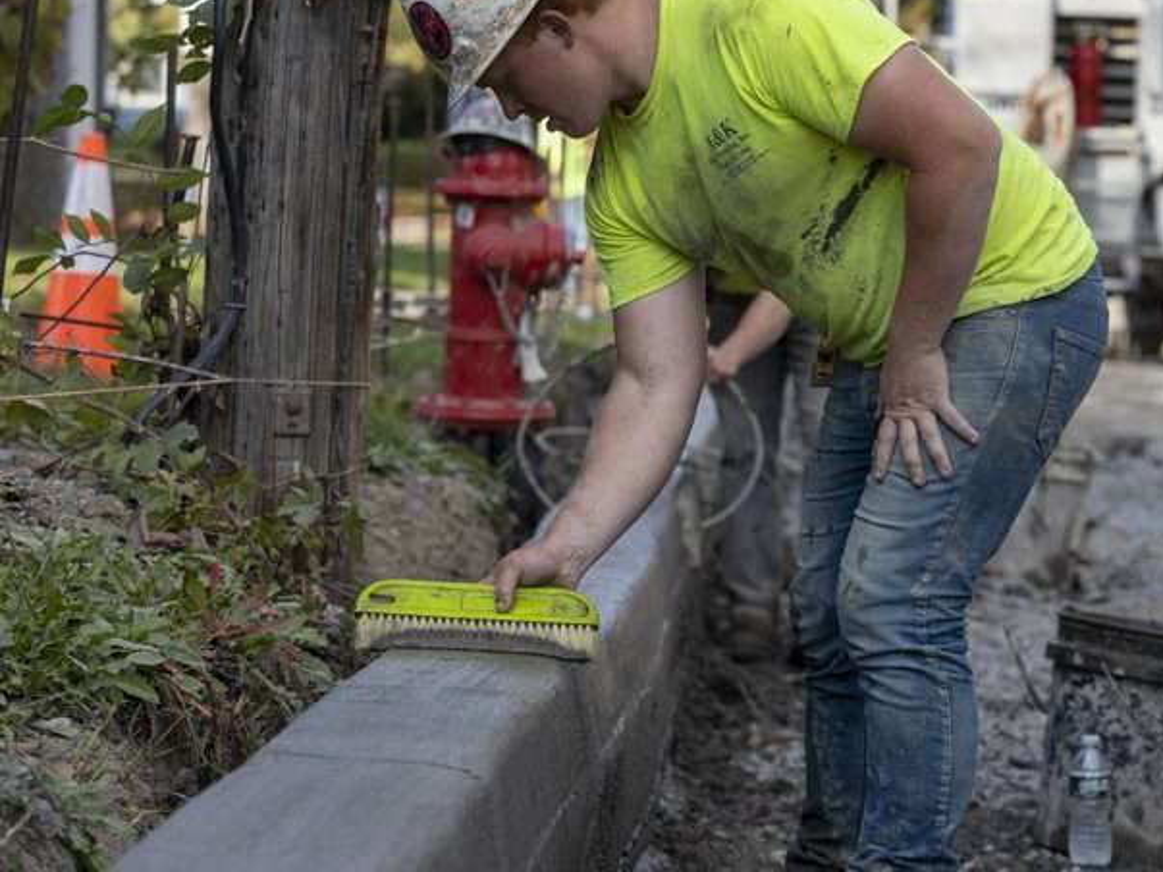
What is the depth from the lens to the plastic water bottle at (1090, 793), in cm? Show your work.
Opposite edges: (1090, 732), (1090, 869)
True size across the line of sight ~ 27.9 cm
Apparent size = 869 - 732 = 137 px
Focal length ~ 4840 px
Distance = focal length * true size / apparent size = 4840 * 27.9 / 137 = 985.7 cm
